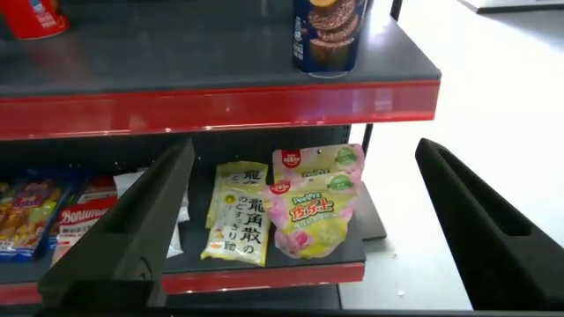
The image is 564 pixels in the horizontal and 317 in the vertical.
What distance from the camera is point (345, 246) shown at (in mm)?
636

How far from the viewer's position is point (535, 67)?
2.347 m

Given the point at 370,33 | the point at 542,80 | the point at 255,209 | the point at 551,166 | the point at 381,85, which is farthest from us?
the point at 542,80

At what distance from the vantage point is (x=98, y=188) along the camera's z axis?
0.704m

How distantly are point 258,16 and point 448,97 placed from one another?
2100 mm

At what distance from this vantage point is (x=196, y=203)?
0.706 m

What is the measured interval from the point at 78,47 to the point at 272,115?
0.267m

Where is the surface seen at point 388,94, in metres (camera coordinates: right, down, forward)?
(0.107, -0.061, 0.283)

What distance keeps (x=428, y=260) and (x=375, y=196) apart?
36.2 centimetres

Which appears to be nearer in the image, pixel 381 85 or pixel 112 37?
pixel 381 85

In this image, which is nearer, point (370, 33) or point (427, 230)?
point (370, 33)

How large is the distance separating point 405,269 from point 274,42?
1.188m

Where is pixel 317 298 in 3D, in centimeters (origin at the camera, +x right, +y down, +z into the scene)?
(13.1, 47.6, 97.8)

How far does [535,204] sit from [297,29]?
1.807 metres

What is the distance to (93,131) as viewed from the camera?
0.282m

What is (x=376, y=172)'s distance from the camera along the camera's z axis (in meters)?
1.569

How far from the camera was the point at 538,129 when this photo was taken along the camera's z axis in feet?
6.092

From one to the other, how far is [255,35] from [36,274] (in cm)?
64.0

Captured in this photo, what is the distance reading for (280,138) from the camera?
755mm

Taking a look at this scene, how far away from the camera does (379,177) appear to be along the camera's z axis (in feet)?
5.065

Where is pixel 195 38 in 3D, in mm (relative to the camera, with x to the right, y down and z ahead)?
(-105, -150, 364)

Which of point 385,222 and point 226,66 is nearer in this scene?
point 226,66

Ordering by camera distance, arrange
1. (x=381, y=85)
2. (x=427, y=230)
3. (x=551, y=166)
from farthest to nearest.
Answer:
(x=551, y=166)
(x=427, y=230)
(x=381, y=85)
